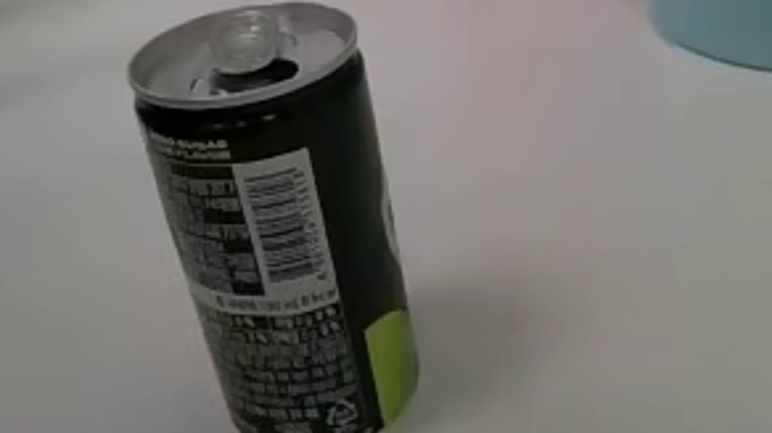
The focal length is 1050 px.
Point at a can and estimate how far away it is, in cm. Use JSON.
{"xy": [265, 159], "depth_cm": 21.8}
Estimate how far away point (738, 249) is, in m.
0.318
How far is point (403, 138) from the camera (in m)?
0.406
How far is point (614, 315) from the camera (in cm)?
29.8
